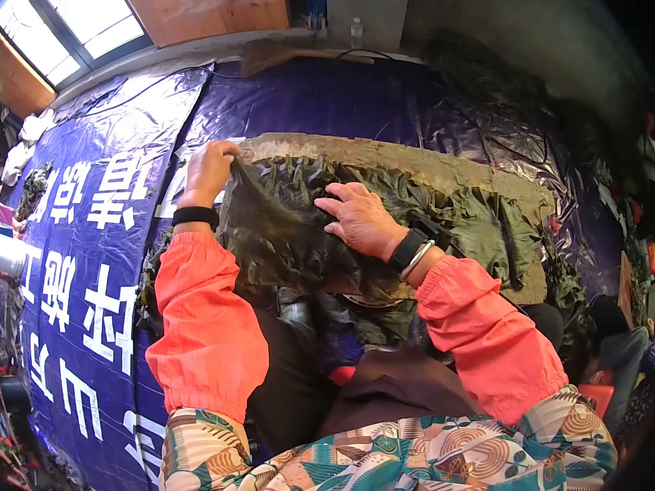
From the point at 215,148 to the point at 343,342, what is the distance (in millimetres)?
631

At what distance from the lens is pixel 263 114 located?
1.001 m

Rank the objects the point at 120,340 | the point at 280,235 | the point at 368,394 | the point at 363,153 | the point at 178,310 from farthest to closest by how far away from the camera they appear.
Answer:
the point at 120,340
the point at 363,153
the point at 280,235
the point at 368,394
the point at 178,310

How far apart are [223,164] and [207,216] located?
0.304 ft

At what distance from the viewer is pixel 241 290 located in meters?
0.710

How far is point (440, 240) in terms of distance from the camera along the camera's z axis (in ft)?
1.096

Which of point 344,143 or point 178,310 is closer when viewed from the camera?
point 178,310

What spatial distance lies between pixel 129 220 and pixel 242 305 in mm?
957

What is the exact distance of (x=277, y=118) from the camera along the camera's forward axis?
99.2 centimetres

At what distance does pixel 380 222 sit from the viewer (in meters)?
0.341

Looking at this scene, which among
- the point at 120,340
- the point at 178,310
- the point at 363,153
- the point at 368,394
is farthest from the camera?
the point at 120,340

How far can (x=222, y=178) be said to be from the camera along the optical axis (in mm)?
347

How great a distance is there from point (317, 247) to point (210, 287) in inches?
7.55

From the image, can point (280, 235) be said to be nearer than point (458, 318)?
No

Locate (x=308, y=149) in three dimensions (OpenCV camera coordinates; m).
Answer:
(-0.034, -0.185, 0.457)

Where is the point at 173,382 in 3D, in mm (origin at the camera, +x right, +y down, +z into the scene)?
(-145, 133, 181)

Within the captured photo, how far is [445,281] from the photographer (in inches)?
10.90

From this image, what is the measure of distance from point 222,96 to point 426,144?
995 millimetres

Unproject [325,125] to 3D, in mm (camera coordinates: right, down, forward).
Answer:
(1, -500, 969)

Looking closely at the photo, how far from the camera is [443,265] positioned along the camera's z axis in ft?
0.941

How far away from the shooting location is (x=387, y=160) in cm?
45.5

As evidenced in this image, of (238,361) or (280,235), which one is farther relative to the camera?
(280,235)

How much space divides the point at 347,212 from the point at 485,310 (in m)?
0.233
